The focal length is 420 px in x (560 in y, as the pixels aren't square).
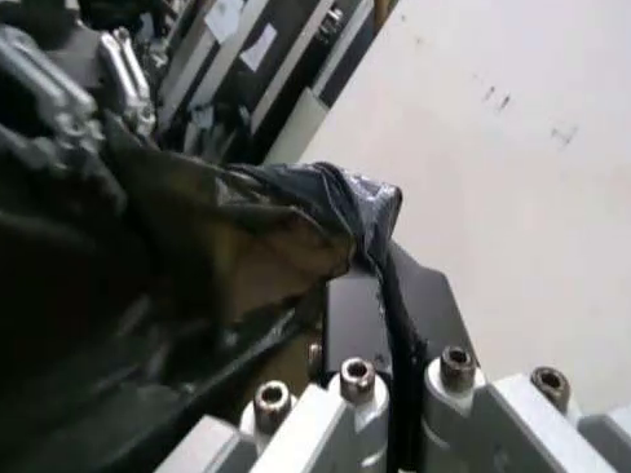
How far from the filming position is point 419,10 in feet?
2.459

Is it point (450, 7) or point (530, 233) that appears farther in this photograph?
point (450, 7)

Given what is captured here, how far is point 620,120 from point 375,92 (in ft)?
1.300

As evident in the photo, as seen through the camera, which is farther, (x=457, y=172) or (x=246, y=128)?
(x=246, y=128)

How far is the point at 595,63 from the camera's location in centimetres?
49.0

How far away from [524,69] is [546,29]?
0.048 meters

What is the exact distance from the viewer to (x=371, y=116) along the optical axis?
2.443 ft

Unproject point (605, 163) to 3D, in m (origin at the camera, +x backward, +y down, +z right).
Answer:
(-0.444, -0.060, 0.316)

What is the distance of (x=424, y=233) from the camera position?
0.582 metres

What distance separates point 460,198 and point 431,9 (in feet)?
1.004

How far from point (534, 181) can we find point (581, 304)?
0.425 ft

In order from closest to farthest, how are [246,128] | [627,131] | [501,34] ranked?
[627,131]
[501,34]
[246,128]

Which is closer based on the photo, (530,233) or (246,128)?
(530,233)

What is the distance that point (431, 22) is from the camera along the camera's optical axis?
718 mm

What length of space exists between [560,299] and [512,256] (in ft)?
0.223

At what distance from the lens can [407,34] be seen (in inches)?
29.58

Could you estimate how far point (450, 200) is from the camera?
0.569 meters

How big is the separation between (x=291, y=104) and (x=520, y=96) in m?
0.861

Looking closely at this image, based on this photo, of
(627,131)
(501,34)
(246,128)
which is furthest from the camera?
(246,128)

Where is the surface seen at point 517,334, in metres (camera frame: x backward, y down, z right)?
(-0.448, 0.080, 0.222)

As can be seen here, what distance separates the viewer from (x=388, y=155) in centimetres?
68.5

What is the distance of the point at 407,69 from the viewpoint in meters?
0.721

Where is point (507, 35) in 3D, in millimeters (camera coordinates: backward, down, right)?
(-597, -216, 275)
